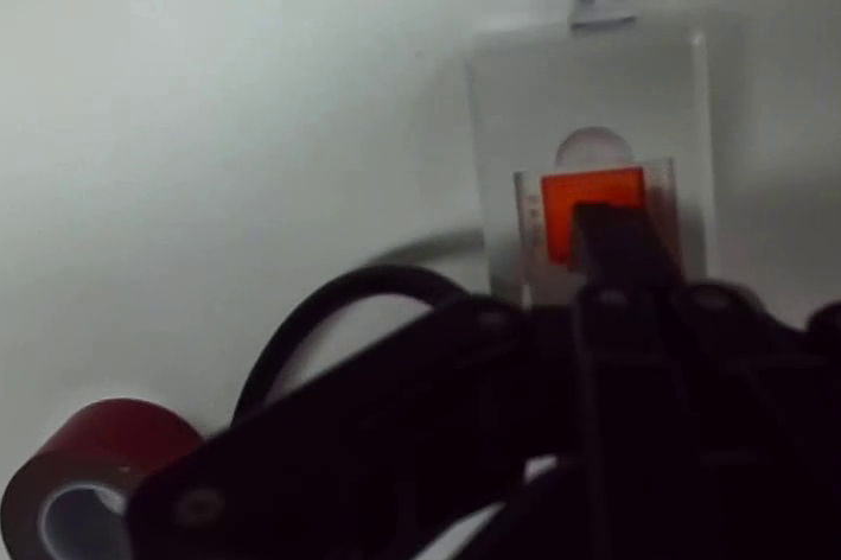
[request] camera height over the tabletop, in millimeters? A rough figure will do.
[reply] 212 mm
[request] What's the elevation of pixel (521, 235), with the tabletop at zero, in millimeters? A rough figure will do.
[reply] 23 mm
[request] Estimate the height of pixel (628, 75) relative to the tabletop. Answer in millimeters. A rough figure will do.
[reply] 19 mm
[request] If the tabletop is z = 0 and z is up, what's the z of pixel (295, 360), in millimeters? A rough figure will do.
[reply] 0 mm
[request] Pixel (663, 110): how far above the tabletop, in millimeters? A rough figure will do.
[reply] 20 mm
